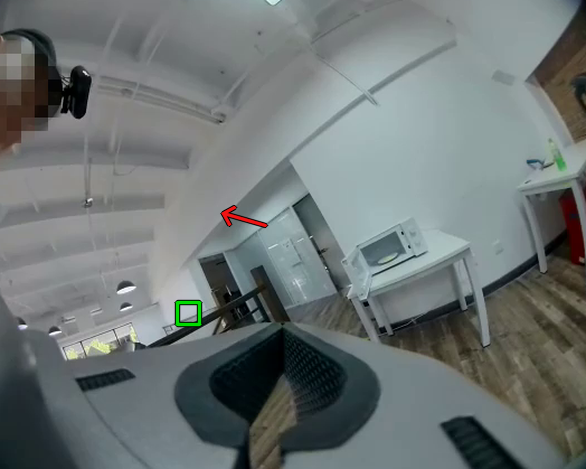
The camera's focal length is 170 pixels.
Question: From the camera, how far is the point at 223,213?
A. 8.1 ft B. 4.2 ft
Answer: A

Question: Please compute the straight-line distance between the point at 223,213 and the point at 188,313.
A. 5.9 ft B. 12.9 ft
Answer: B

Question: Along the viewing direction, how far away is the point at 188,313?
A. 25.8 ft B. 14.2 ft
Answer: B

